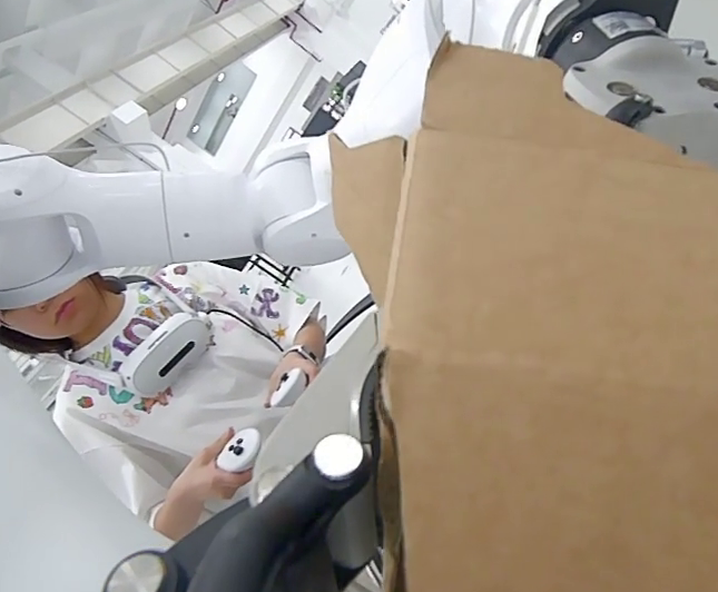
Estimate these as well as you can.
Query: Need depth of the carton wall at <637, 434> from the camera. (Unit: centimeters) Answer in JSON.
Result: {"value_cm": 6.4}
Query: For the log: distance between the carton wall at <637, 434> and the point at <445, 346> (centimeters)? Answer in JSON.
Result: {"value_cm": 2.8}
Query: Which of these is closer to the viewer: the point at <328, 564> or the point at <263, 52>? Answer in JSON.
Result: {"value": "point at <328, 564>"}
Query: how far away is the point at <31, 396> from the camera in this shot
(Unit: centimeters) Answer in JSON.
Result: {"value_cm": 41.8}
